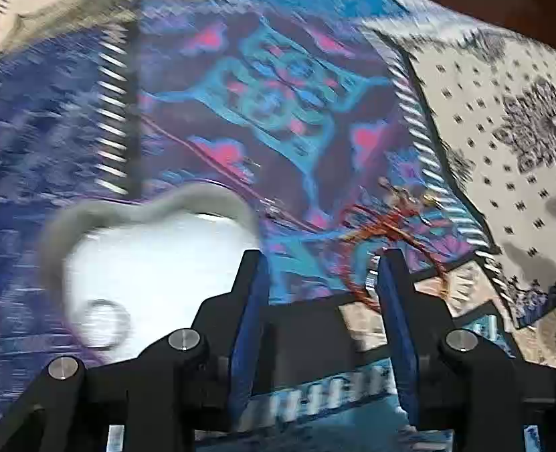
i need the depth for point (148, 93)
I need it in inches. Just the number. 9.4
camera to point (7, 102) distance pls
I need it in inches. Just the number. 8.5
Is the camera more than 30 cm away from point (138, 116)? No
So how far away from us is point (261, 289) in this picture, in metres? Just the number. 0.113
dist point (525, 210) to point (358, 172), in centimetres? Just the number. 12.3
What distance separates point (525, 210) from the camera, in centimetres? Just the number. 24.7
